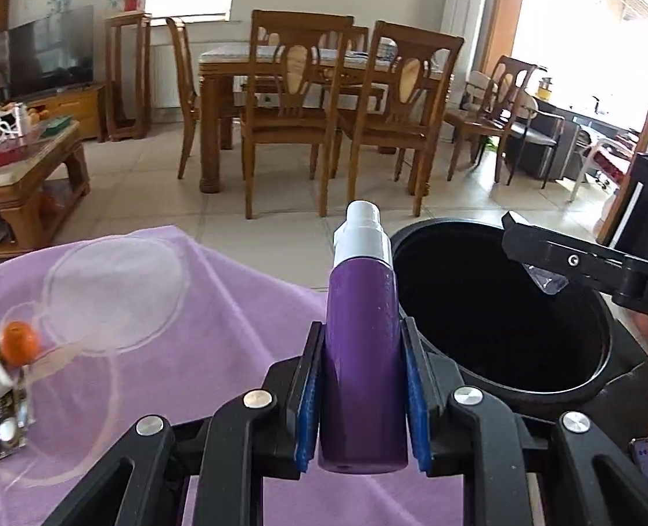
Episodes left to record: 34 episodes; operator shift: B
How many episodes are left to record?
34 episodes
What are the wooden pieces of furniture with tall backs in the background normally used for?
They are normally used for sitting on.
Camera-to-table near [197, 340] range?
The table near [197, 340] is at a depth of 26 cm.
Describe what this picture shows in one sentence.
A black robot gripper holds a purple bottle with a white top beside a black bin and a purple cloth, with a wooden dining table and chairs in the tiled room behind.
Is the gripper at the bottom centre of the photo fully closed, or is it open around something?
Open around something
